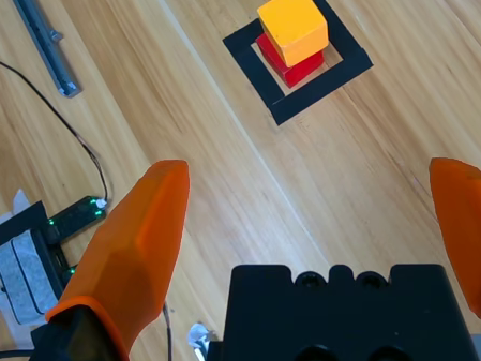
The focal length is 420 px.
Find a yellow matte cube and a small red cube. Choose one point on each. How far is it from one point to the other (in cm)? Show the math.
Yellow matte cube: at (295, 24), depth ~ 30.7 cm
Small red cube: at (295, 74), depth ~ 36.8 cm
Gap in the image plane ~ 2.6 cm
Depth gap = 36.8 - 30.7 = 6.1 cm
Total distance = sqrt(gap in the image plane**2 + depth gap**2) = sqrt(2.6**2 + 6.1**2) = 6.6 cm
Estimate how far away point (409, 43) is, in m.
0.379
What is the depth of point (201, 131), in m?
0.388
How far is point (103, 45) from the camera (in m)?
0.415
